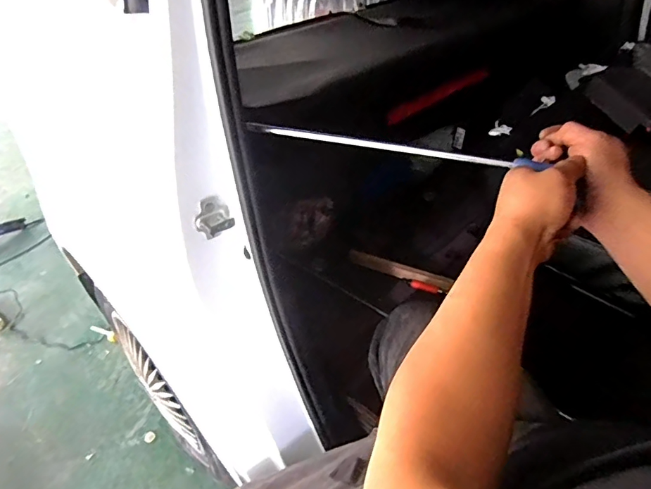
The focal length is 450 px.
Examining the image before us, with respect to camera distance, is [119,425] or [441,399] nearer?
[441,399]

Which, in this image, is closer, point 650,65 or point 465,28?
point 650,65

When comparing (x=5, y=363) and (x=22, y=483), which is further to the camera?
(x=5, y=363)

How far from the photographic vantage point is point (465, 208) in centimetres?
110.1

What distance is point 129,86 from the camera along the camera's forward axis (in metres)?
1.05

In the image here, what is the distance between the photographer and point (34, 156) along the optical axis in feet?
3.61

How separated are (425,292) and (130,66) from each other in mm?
873

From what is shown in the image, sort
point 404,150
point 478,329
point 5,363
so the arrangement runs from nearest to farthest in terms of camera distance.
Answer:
1. point 478,329
2. point 404,150
3. point 5,363

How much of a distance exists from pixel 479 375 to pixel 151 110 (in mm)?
940

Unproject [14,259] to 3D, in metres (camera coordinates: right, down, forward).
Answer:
(-1.445, 0.070, 2.078)

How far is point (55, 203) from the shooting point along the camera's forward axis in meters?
1.06

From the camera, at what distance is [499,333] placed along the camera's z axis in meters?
0.35

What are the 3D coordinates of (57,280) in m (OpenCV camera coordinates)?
(-1.089, 0.147, 1.818)

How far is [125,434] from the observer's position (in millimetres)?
1430

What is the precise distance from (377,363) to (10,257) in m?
2.04

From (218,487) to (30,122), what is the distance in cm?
110.9

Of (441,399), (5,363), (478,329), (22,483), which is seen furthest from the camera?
(5,363)

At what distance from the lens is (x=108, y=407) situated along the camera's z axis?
1504mm

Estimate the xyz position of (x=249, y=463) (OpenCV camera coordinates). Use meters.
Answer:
(-0.136, 0.392, 0.802)

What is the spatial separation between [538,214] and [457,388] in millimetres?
188

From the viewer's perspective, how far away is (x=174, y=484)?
1.30 metres

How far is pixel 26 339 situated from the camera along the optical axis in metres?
1.73

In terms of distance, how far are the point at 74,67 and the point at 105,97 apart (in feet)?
0.52
